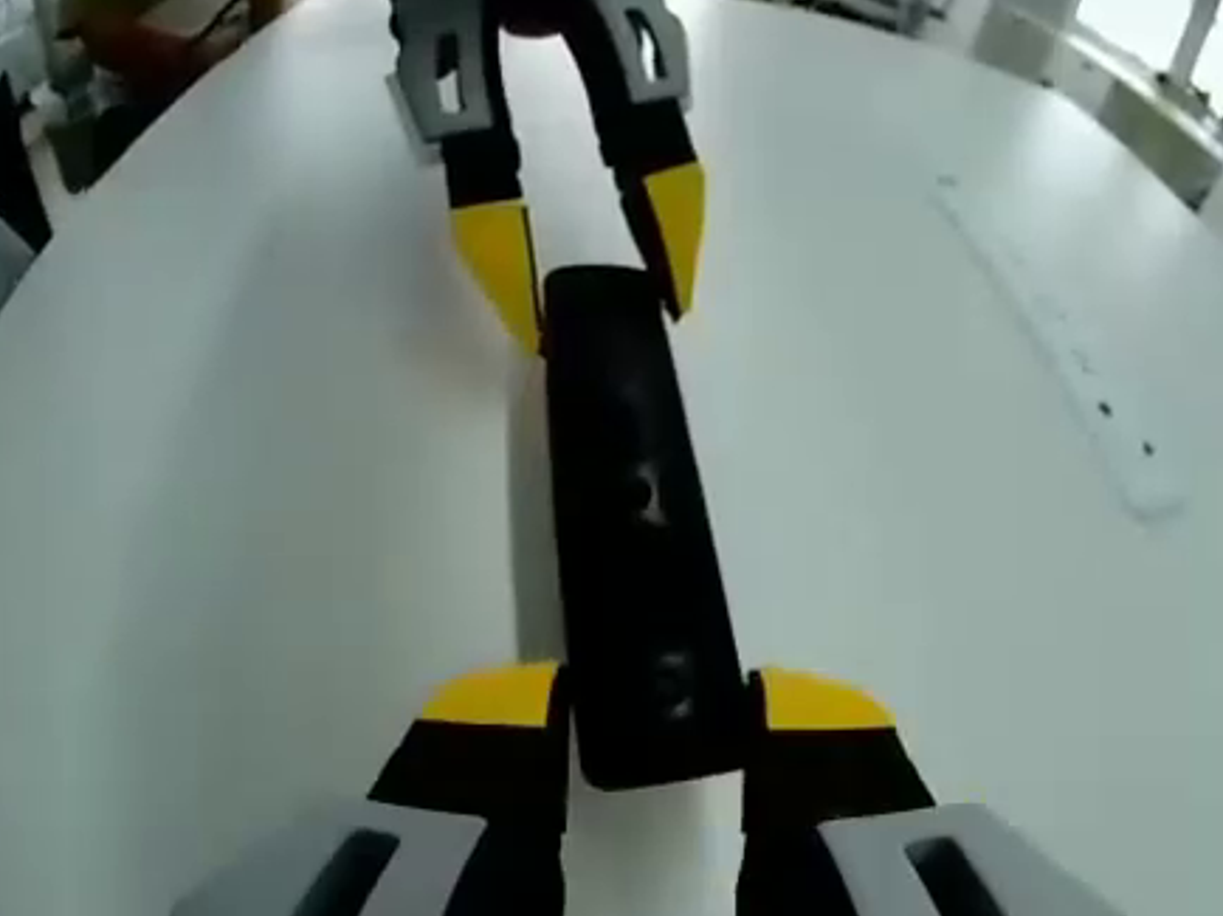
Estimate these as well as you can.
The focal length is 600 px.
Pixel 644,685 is 4.3cm above the work surface.
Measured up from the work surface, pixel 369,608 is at 0.0cm.
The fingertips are 3.1cm off the work surface.
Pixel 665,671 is 4.4cm above the work surface.
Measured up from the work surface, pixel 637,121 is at 8.2cm.
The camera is 16.1cm above the work surface.
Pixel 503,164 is 7.4cm above the work surface.
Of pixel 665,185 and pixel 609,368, pixel 609,368 is lower.
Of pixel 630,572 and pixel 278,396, pixel 630,572 is higher.
